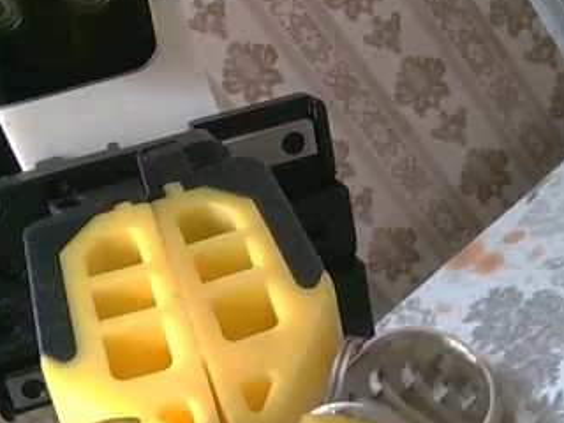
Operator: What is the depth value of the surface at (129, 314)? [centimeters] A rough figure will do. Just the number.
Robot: 12
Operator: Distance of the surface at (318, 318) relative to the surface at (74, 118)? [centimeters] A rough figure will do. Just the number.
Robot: 8
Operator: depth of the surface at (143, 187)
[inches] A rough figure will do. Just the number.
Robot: 6
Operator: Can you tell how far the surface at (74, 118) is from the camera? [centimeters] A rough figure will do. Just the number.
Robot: 16
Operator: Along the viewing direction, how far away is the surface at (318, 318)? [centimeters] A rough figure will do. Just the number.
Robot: 11
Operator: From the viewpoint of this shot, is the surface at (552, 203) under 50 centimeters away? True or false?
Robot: False.
